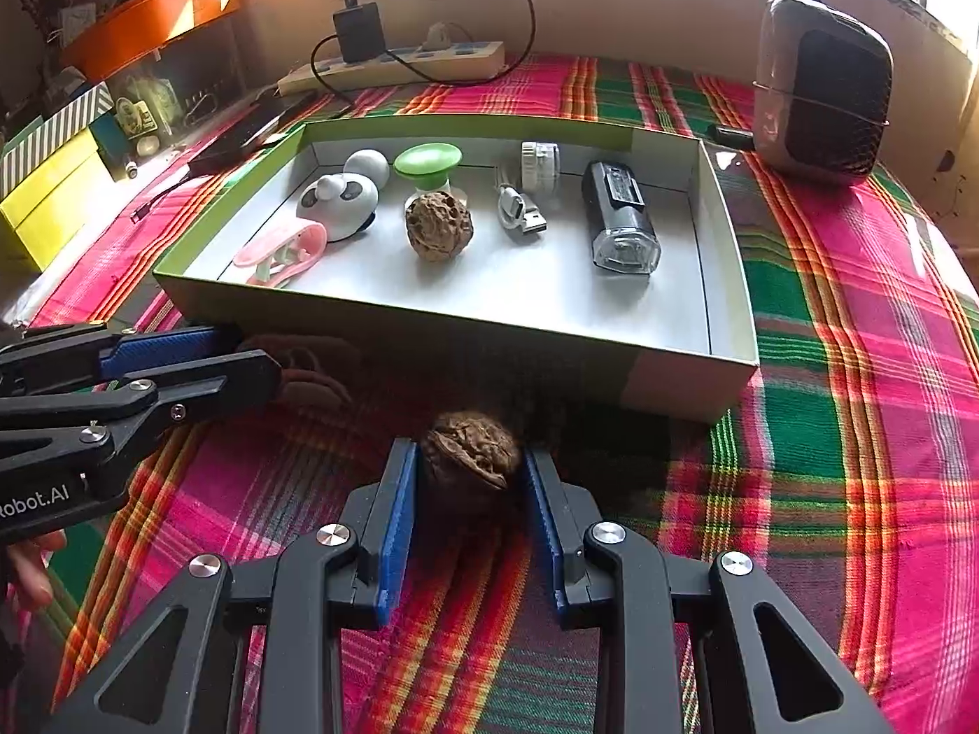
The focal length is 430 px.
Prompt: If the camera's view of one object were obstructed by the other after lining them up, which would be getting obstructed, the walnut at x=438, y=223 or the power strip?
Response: the power strip

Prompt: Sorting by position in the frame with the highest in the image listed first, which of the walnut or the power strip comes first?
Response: the power strip

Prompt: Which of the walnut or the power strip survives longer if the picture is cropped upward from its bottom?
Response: the power strip

